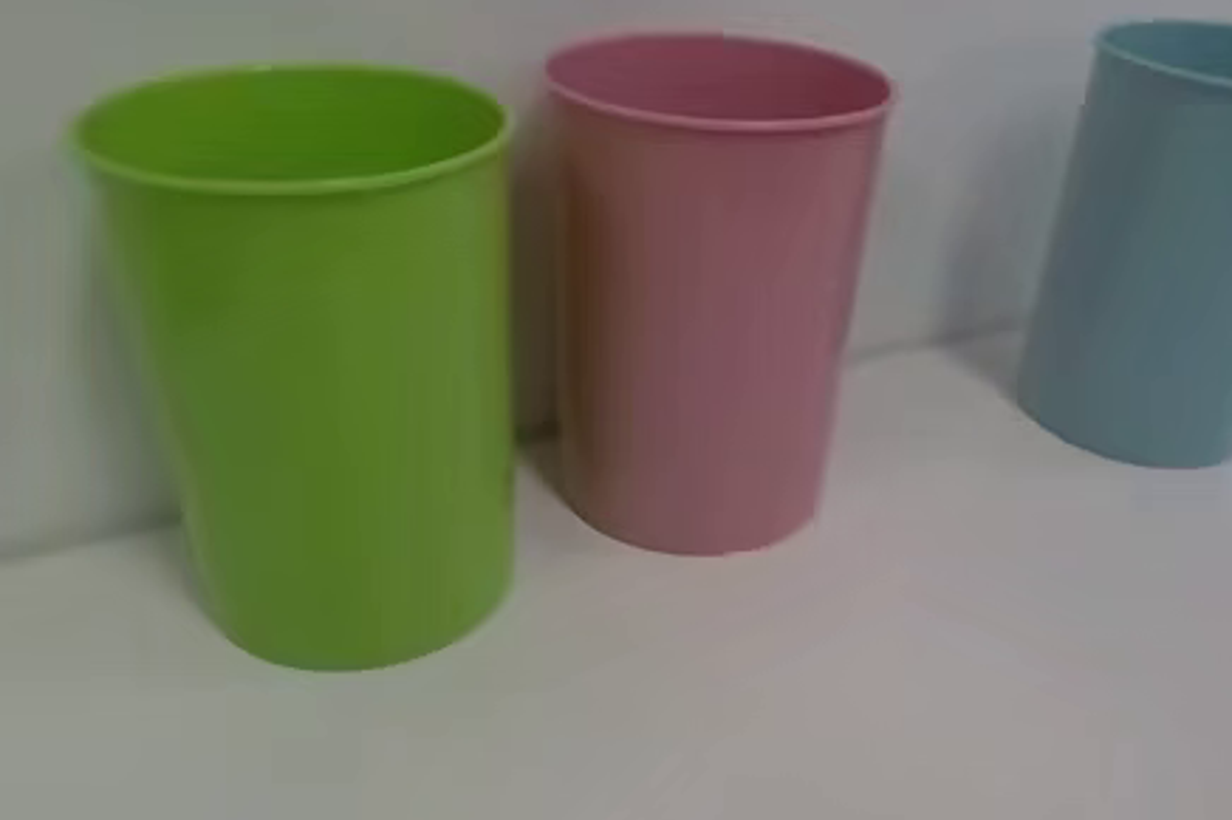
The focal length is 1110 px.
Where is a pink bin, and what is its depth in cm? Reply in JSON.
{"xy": [716, 289], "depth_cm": 49.6}
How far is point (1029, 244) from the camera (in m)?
0.780
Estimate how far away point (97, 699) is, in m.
0.486
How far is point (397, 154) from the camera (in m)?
0.501
